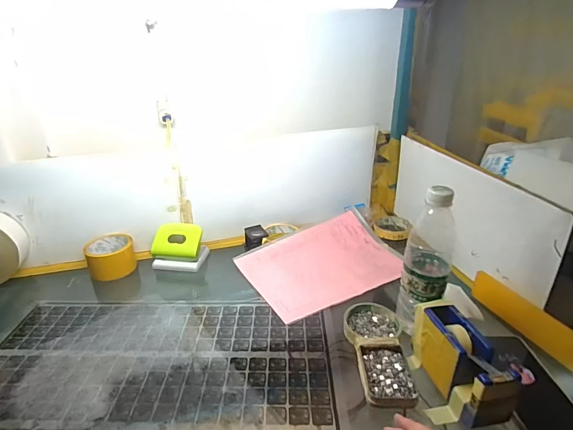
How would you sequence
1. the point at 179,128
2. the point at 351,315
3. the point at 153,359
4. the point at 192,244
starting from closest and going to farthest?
the point at 153,359, the point at 351,315, the point at 192,244, the point at 179,128

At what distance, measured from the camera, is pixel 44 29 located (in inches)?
29.81

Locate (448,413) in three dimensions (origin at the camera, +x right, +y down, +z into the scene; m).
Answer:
(0.191, 0.236, 0.441)

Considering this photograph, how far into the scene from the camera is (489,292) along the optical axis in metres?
0.623

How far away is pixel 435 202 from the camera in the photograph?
0.485 m

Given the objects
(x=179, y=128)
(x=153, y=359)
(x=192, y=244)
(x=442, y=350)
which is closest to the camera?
(x=442, y=350)

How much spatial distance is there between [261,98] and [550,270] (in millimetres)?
710

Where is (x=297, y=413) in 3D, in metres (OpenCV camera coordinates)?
(0.013, 0.241, 0.441)

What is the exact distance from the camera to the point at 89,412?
0.438m

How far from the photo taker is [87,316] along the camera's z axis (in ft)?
1.978

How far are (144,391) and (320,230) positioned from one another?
0.488m

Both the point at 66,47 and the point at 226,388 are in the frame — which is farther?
the point at 66,47

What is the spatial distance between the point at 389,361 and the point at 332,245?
0.328m

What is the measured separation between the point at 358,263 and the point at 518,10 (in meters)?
0.574

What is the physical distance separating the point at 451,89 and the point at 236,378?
3.016ft

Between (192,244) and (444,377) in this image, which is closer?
(444,377)

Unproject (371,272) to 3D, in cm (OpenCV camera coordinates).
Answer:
(16.3, 11.1, 71.7)

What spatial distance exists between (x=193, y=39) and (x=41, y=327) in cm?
71.3

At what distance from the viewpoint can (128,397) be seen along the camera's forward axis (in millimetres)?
458

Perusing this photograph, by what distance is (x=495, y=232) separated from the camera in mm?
630

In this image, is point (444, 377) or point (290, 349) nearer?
point (444, 377)

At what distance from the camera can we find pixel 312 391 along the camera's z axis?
47.0cm

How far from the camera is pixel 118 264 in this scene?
704 mm
